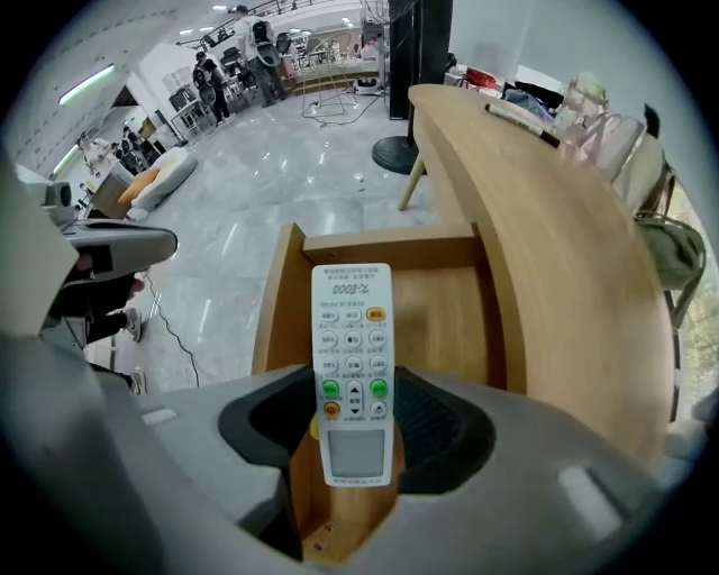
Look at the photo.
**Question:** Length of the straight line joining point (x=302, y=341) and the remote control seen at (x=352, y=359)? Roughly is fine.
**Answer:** 8 cm

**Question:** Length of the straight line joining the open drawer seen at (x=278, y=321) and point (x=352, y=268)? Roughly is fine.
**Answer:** 7 cm

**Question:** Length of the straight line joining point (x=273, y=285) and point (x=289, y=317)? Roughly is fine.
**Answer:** 3 cm

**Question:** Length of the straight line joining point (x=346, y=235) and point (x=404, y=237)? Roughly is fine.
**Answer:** 5 cm

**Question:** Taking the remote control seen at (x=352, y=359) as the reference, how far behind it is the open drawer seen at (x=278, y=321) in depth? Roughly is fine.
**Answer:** Approximately 3 cm.

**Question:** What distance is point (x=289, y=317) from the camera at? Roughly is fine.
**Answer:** About 14 cm from the camera.

